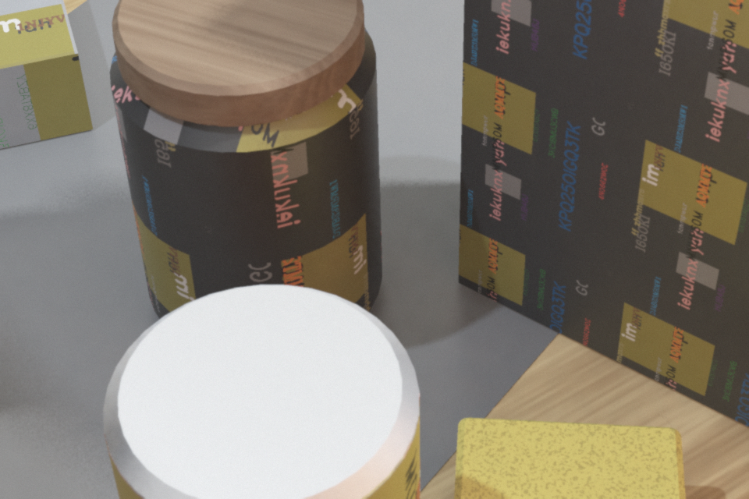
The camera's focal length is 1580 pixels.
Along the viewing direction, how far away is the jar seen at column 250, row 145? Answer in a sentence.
Along the camera's viewing axis, the jar seen at column 250, row 145 is 44.5 cm out.
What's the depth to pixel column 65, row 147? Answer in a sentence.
The z-distance from the camera to pixel column 65, row 147 is 59.4 cm.
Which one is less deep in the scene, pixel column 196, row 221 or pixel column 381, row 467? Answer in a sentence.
In this photo, of pixel column 196, row 221 and pixel column 381, row 467, the one closer to the camera is pixel column 381, row 467.
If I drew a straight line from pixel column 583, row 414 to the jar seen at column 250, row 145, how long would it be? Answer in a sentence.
From pixel column 583, row 414 to the jar seen at column 250, row 145 it is 14.1 cm.
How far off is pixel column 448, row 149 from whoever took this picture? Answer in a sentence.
In camera coordinates, pixel column 448, row 149 has a depth of 58.9 cm.
